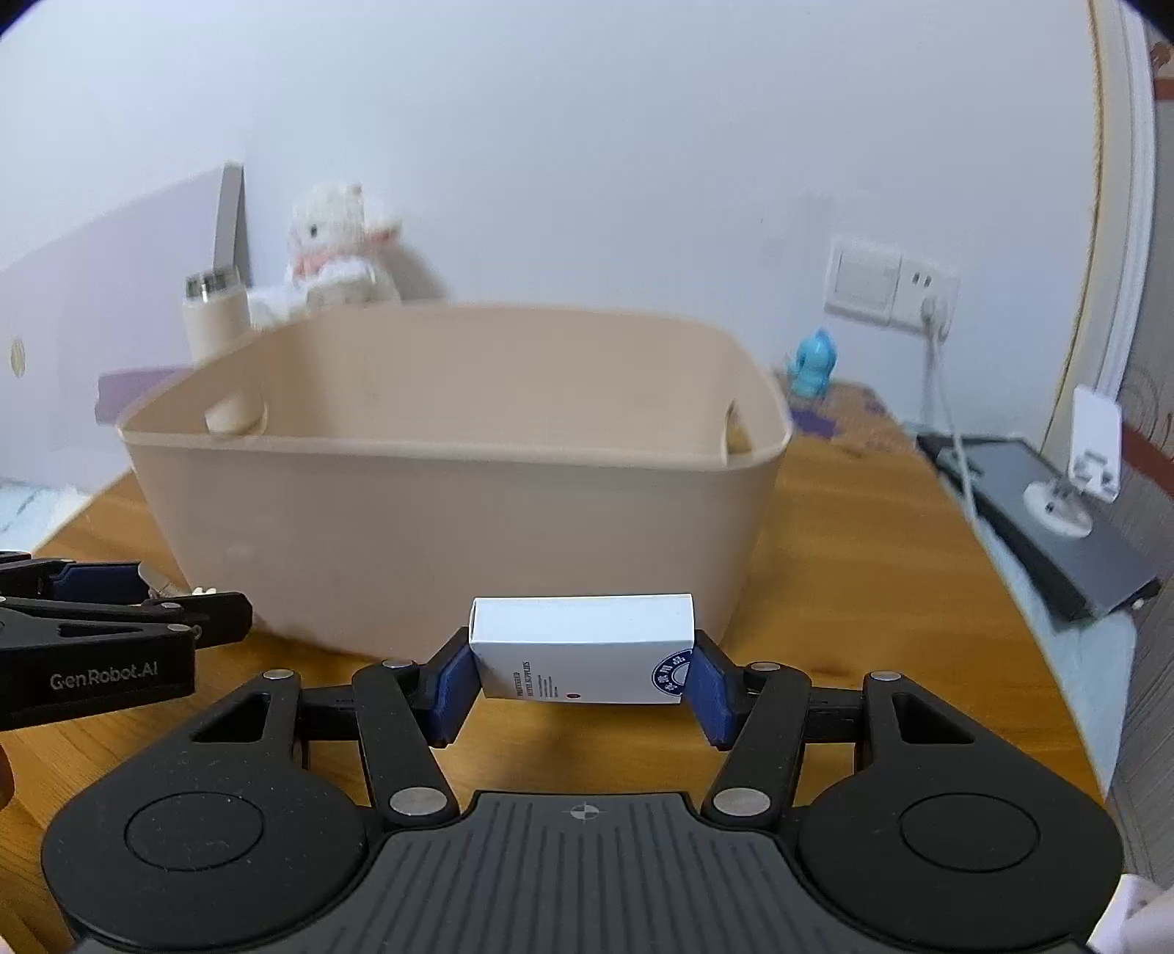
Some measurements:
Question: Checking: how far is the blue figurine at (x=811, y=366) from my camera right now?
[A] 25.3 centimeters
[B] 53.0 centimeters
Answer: B

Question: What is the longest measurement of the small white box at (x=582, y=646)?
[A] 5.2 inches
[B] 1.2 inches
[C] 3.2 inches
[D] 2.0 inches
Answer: D

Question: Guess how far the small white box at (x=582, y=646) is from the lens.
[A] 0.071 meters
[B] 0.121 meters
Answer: B

